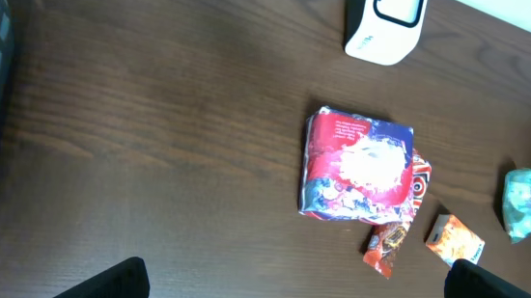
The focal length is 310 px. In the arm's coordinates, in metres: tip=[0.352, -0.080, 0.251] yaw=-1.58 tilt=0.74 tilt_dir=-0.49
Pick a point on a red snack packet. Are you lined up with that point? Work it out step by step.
Red snack packet: at (390, 232)
Going straight down, the gripper lands at: (198, 239)
Offset right in the image: about 0.225 m
Offset up in the image: about 0.006 m
Image right, in the arm's axes = (cos(yaw), sin(yaw)) = (cos(-1.58), sin(-1.58)) = (-0.009, -1.000)
Image up, in the arm's axes = (-sin(yaw), cos(yaw)) = (1.000, -0.009)
Move = offset right * image right + offset up * image up = 0.225 * (-0.009, -1.000) + 0.006 * (1.000, -0.009) = (0.004, -0.225) m
Goal = tip + move = (0.352, -0.080) + (0.004, -0.225) = (0.356, -0.305) m
Distance to move = sqrt(0.004^2 + (-0.225)^2) = 0.225 m
Lined up (within 0.02 m)? 0.225 >= 0.02, so no
